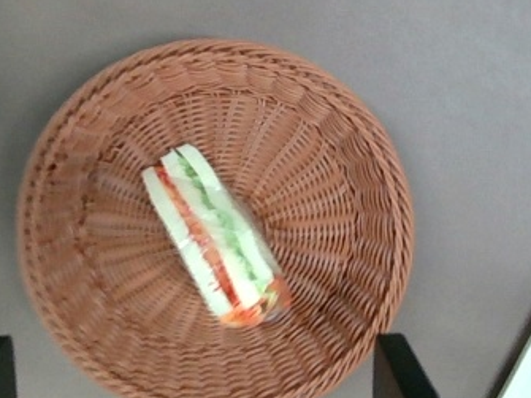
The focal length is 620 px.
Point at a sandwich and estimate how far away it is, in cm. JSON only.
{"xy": [214, 237], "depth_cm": 41.4}
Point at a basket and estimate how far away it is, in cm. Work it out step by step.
Location: (99, 151)
Edge pixels: (18, 230), (412, 230)
Size in pixels = 412 − 18 = 394 px
Physical size ≈ 29.3 cm
Distance = focal length × physical size / size in pixels = 620 × 29.3 / 394 = 46.1 cm
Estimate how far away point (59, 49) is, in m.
0.483
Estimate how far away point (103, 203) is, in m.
0.492
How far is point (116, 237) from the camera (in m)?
0.497
